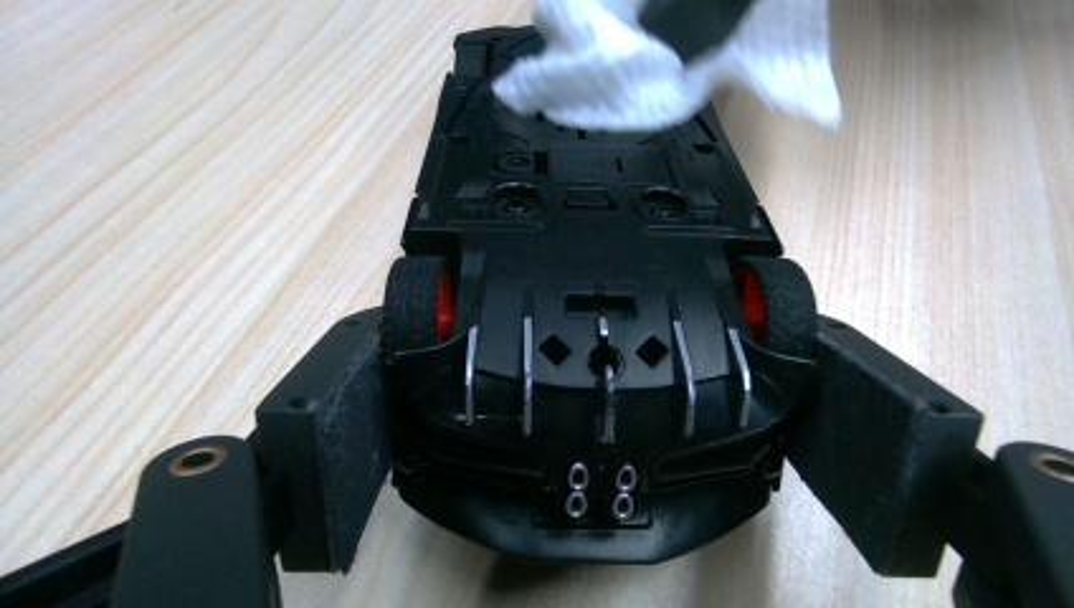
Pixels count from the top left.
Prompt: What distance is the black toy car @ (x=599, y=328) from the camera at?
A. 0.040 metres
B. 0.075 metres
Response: B. 0.075 metres

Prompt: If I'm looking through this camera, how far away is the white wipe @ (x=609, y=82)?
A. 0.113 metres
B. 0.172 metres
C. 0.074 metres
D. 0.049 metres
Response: A. 0.113 metres

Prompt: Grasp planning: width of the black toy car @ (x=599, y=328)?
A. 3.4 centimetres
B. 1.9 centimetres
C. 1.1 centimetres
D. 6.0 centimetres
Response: D. 6.0 centimetres

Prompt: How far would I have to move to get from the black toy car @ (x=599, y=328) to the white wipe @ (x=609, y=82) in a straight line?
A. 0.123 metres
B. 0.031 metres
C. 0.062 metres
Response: C. 0.062 metres

